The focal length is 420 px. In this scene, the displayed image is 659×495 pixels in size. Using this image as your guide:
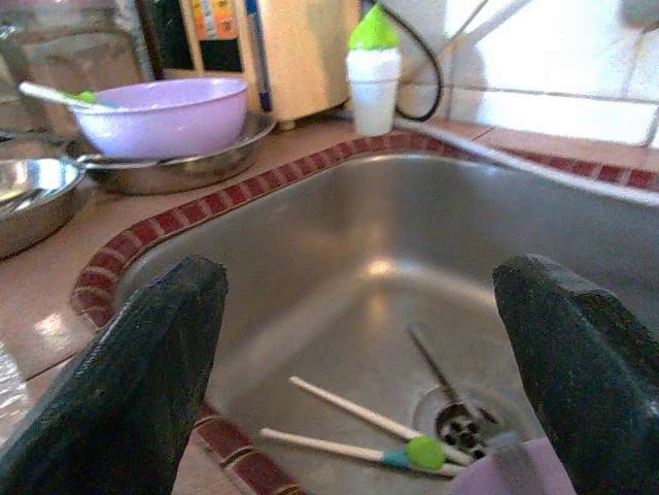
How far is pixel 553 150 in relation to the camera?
35.7 cm

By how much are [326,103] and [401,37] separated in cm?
10.9

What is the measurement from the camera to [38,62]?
40.2cm

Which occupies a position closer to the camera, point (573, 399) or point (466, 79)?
point (573, 399)

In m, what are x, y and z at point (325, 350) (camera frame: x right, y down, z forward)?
(-0.003, 0.096, 0.376)

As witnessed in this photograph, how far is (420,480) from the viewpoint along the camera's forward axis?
0.902ft

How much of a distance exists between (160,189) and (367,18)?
9.45 inches

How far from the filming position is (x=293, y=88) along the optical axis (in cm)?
40.6

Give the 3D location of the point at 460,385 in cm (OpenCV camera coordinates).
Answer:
(10.7, 11.4, 33.4)

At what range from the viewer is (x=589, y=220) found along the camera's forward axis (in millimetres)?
314

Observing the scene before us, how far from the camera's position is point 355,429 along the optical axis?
31.1cm

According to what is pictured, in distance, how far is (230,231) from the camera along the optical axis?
31.7 centimetres

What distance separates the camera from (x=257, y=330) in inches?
14.16

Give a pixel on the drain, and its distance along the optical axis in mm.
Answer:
(458, 423), 308 mm

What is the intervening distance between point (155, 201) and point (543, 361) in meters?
0.290

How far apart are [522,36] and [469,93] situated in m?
0.069

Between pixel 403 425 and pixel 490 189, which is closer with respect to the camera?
pixel 403 425

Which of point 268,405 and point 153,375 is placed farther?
point 268,405
